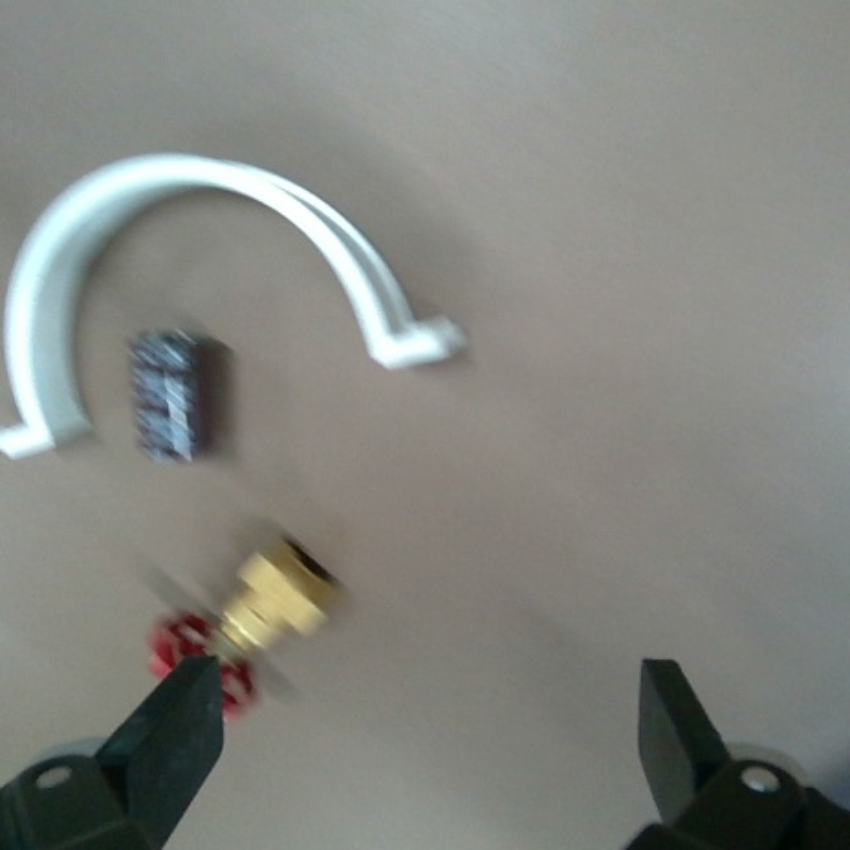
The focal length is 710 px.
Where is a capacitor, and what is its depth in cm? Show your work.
Position in the image: (173, 394)
Endpoints: (167, 330), (174, 460)
Apparent size = sqrt((174 - 167)^2 + (460 - 330)^2) = 130 px
Actual size: about 5.1 cm
Depth = focal length * actual size / apparent size = 710 * 5.1 / 130 = 27.9 cm
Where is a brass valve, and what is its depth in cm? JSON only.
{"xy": [259, 614], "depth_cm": 29.5}
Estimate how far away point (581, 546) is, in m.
0.292
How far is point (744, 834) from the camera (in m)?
0.091
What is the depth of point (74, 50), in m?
0.264
